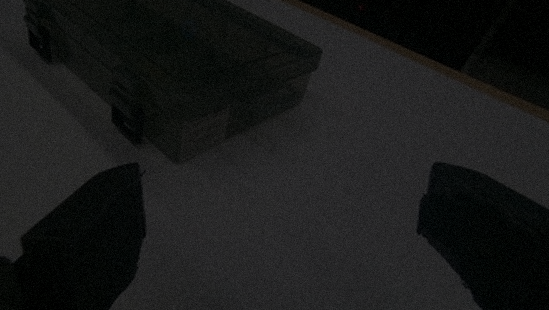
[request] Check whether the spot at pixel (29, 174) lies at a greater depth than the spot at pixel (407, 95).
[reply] no
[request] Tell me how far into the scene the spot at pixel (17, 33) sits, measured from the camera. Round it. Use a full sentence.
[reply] The depth at the spot at pixel (17, 33) is 27 cm.
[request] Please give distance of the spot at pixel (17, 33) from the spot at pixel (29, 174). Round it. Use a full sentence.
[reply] As the crow flies, the spot at pixel (17, 33) to the spot at pixel (29, 174) is 18 cm.
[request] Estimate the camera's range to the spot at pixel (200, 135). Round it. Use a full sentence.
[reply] The camera is separated from the spot at pixel (200, 135) by 19 cm.
